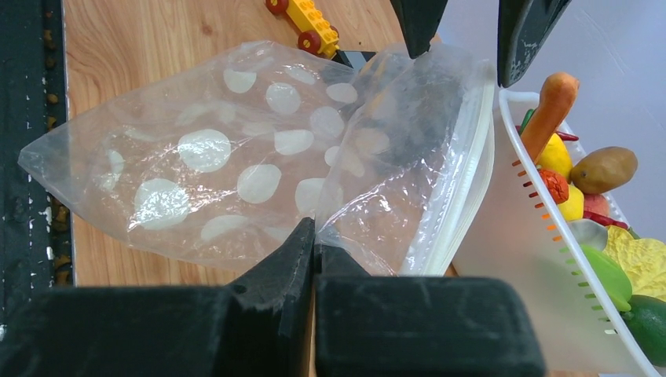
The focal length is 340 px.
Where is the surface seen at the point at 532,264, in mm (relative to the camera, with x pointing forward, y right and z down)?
(341, 208, 79)

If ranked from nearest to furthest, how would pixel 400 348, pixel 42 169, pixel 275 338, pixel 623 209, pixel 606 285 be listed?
pixel 400 348
pixel 275 338
pixel 42 169
pixel 606 285
pixel 623 209

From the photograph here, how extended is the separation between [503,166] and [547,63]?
444mm

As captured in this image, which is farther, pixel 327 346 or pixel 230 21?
pixel 230 21

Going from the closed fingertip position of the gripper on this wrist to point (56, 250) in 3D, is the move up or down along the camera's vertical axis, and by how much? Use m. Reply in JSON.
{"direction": "down", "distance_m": 0.019}

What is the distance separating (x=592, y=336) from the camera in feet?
1.03

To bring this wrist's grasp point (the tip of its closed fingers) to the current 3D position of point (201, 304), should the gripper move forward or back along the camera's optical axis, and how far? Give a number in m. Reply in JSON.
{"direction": "back", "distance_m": 0.116}

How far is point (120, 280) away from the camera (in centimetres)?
20.5

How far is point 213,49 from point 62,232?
0.22 metres

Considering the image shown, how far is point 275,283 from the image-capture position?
0.262ft

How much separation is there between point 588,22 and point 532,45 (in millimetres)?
614

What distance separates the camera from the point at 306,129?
27.4 centimetres

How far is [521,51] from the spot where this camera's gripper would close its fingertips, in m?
0.13

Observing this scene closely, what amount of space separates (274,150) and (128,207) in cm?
10.5

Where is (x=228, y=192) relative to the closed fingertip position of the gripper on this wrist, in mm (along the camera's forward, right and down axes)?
(78, -63, -14)

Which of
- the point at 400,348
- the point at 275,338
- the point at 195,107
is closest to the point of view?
the point at 400,348

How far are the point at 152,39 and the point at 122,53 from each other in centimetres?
3.3

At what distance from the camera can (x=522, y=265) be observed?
1.150 feet

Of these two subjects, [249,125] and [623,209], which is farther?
[623,209]

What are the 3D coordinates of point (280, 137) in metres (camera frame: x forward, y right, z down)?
(0.267, -0.039, -0.039)

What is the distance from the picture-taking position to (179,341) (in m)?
0.03

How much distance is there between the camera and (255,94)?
0.973ft

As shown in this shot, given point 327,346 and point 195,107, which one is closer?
point 327,346

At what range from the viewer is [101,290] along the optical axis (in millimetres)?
34

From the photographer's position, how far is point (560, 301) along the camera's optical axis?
1.082 feet

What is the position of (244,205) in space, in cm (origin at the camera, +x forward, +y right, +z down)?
(22.5, -5.7, 1.3)

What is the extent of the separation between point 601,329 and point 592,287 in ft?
0.15
